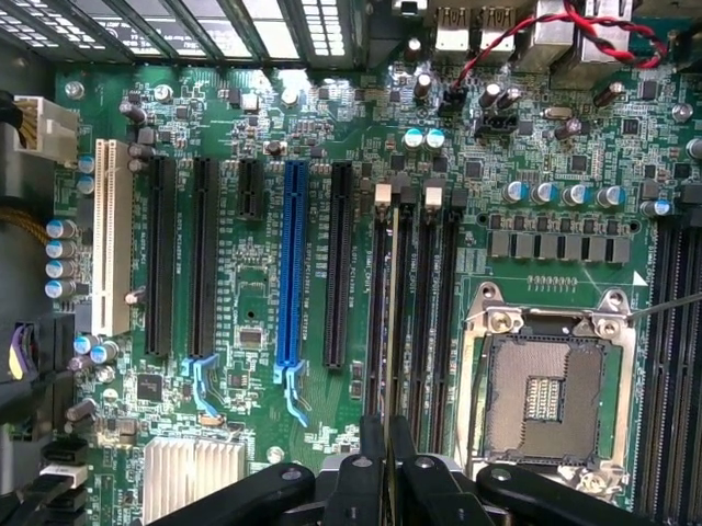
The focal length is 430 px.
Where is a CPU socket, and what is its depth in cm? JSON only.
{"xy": [545, 396], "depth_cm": 19.4}
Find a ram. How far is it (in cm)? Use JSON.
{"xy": [394, 308], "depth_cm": 19.0}
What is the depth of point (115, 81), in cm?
19.7
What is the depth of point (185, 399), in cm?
20.3
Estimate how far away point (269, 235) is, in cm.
19.8
